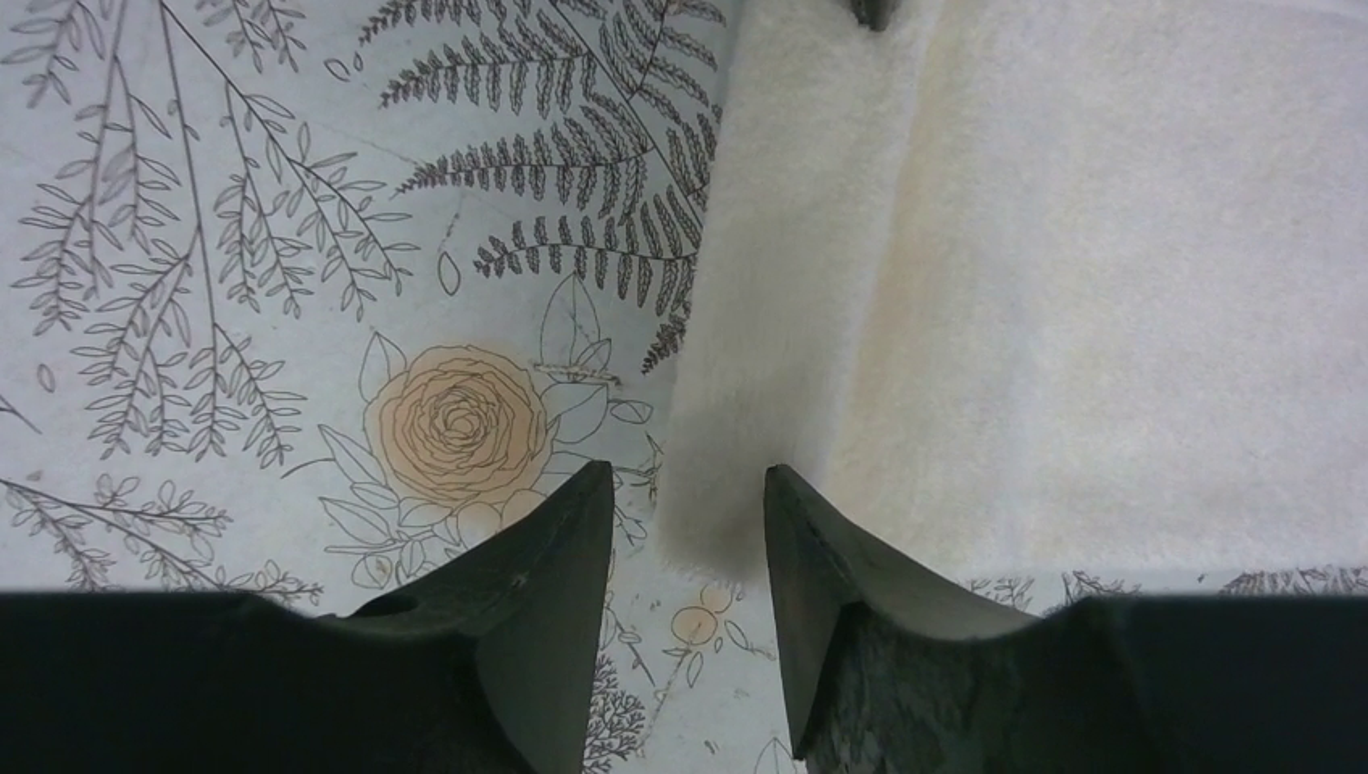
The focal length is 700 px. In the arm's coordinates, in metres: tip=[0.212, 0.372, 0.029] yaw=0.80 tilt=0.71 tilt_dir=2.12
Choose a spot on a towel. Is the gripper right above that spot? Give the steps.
Towel: pixel (1028, 323)
Where the gripper would land: (672, 455)
Offset right in the picture ≈ 0.090 m
Offset up in the picture ≈ 0.030 m
Picture right, in the arm's axes = (cos(yaw), sin(yaw)) = (cos(0.80), sin(0.80)) = (0.697, 0.717)
Picture up, in the arm's axes = (-sin(yaw), cos(yaw)) = (-0.717, 0.697)
Move = offset right × picture right + offset up × picture up = 0.090 × (0.697, 0.717) + 0.030 × (-0.717, 0.697) = (0.041, 0.085) m
Goal = tip + move = (0.212, 0.372) + (0.041, 0.085) = (0.253, 0.457) m
Distance to move = √(0.041² + 0.085²) = 0.094 m
Lined up (within 0.02 m)? 0.094 ≥ 0.02, so no
